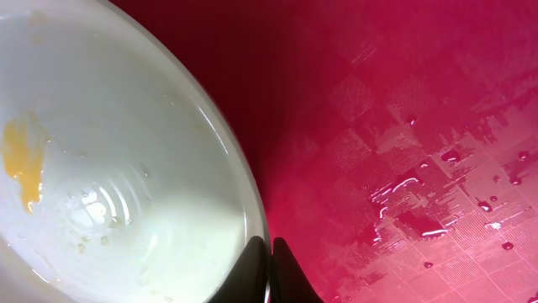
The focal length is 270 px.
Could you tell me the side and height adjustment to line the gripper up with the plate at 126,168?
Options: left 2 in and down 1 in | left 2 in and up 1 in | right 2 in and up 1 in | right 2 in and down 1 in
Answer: left 2 in and up 1 in
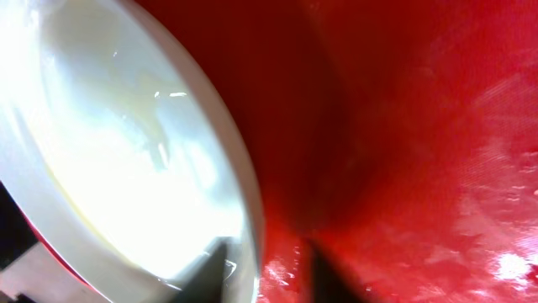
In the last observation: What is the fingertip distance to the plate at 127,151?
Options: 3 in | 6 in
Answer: 3 in
